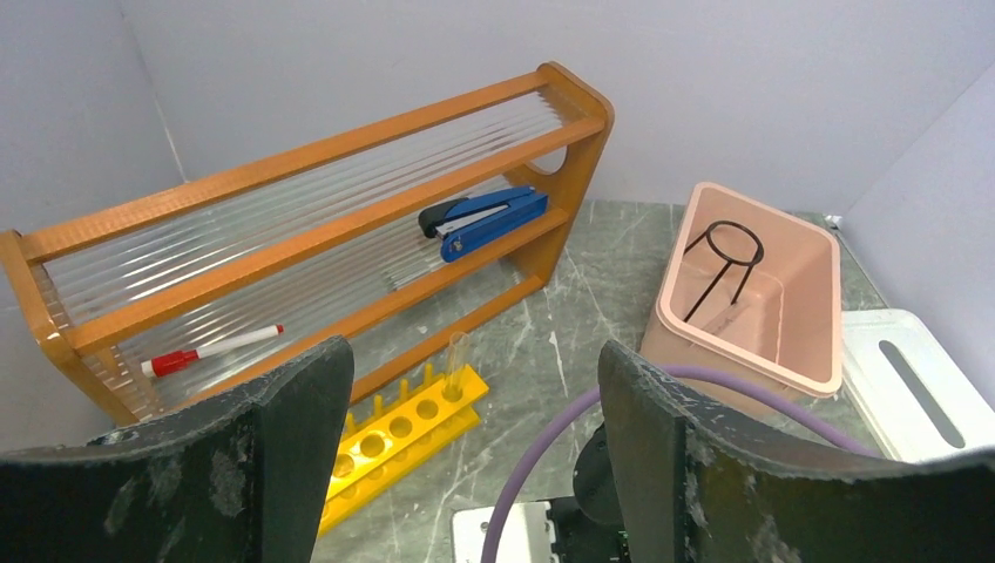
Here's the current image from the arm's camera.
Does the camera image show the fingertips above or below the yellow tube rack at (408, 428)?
above
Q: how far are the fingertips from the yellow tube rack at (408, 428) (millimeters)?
387 millimeters
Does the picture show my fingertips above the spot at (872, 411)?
yes
